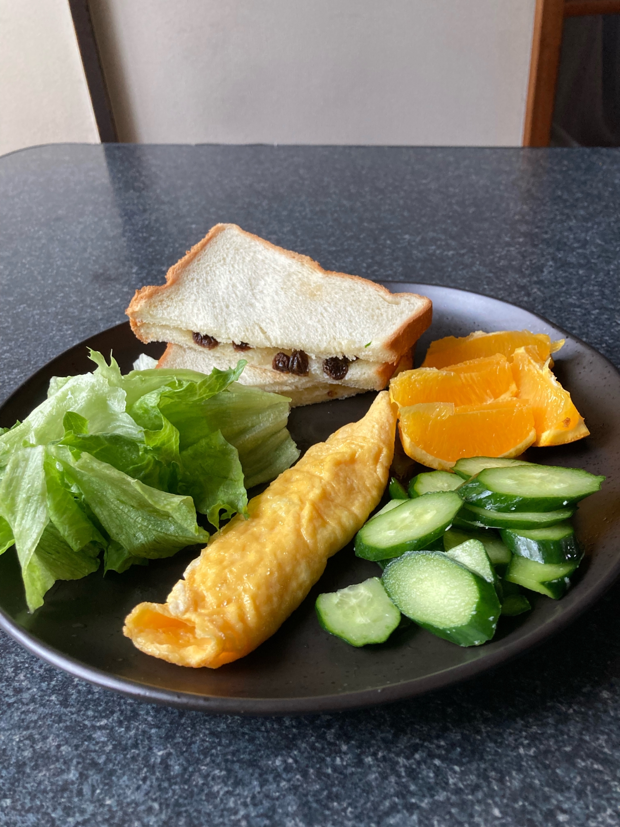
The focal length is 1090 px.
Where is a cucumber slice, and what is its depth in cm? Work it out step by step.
Location: (530, 487)
Opposite edges: (459, 492), (601, 482)
Span in pixels = sqrt((601 - 459)^2 + (492 - 482)^2) = 142 px
True span: about 4.7 cm
Depth = focal length * true span / span in pixels = 1090 * 4.7 / 142 = 36.1 cm
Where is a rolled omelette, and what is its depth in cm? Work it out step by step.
Location: (272, 549)
Opposite edges: (163, 658), (393, 405)
Span in pixels = sqrt((393 - 163)^2 + (658 - 405)^2) = 342 px
True span: about 11.6 cm
Depth = focal length * true span / span in pixels = 1090 * 11.6 / 342 = 37.0 cm
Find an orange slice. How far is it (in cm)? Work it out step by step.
Location: (486, 346)
Opposite edges: (426, 353), (562, 340)
Span in pixels = sqrt((562 - 426)^2 + (353 - 340)^2) = 137 px
True span: about 5.8 cm
Depth = focal length * true span / span in pixels = 1090 * 5.8 / 137 = 46.1 cm
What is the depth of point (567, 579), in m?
0.341
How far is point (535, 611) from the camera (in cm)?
33.9
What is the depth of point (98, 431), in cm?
38.7
